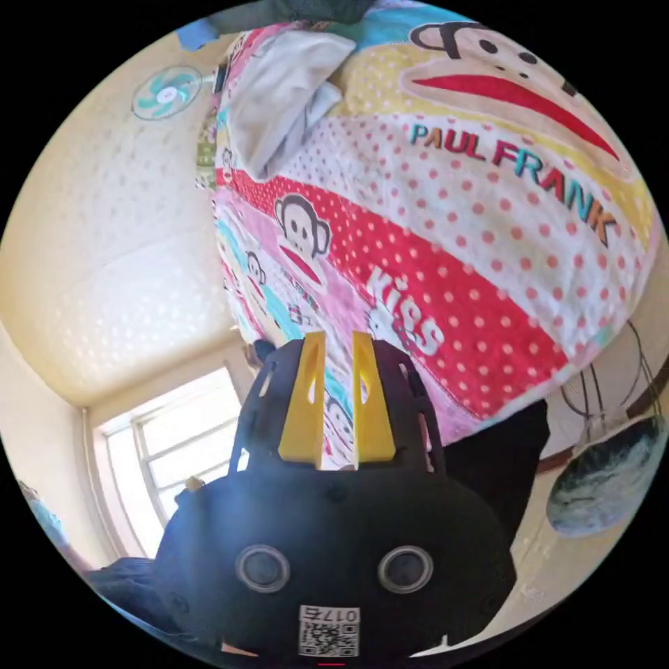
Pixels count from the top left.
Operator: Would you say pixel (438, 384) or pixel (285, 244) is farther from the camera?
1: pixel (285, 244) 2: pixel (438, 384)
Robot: 1
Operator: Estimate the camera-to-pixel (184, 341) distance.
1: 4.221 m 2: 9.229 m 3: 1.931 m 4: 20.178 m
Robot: 3
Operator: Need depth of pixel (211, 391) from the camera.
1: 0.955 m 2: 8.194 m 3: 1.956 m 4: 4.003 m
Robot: 3
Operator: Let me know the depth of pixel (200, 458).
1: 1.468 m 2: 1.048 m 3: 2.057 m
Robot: 1
